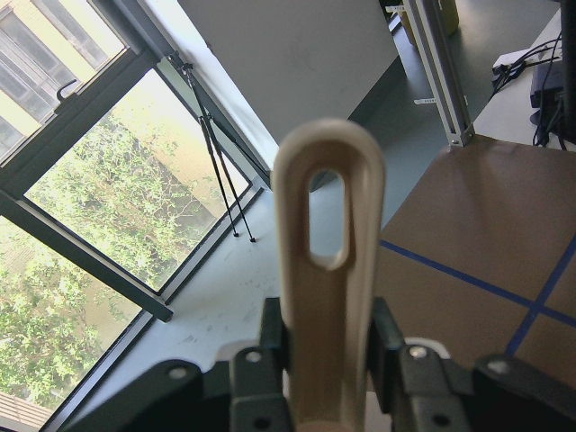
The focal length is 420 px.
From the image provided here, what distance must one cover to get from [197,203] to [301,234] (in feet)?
6.53

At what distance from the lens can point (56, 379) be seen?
1.89 m

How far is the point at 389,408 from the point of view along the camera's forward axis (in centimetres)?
12.0

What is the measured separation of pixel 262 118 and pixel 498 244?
1303mm

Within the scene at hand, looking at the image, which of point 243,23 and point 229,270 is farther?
point 229,270

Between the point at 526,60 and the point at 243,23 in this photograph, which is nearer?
the point at 526,60

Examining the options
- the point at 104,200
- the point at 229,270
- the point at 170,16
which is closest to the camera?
the point at 170,16

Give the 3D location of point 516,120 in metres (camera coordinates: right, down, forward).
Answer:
(0.395, -0.168, 0.749)

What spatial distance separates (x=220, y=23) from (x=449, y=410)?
158.2cm

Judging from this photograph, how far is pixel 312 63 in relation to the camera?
5.844 ft

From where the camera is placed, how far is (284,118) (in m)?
1.78

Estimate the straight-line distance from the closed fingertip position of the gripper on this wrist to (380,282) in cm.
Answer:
45.8

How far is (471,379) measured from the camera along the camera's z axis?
0.11m

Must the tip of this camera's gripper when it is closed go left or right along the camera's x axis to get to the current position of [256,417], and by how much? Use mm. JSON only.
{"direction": "left", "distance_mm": 19}

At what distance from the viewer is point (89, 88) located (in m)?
1.56

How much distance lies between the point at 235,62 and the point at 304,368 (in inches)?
60.98

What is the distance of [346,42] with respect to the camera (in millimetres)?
1867

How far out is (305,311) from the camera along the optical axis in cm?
13.6

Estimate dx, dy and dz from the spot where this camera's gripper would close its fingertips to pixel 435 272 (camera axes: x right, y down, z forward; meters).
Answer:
(0.177, 0.039, 0.407)

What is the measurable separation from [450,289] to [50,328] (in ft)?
5.94

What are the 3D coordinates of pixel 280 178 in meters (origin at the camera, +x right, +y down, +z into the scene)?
(-0.004, -0.010, 0.115)

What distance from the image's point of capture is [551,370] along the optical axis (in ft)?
1.42

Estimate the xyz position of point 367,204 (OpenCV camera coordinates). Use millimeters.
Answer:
(20, -3, 117)

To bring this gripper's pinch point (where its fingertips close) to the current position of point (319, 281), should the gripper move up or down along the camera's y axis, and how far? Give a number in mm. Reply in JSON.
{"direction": "up", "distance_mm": 18}

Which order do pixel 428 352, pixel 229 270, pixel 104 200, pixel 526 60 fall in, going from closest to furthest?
pixel 428 352, pixel 526 60, pixel 104 200, pixel 229 270

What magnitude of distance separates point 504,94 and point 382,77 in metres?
1.40

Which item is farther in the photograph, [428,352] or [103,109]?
[103,109]
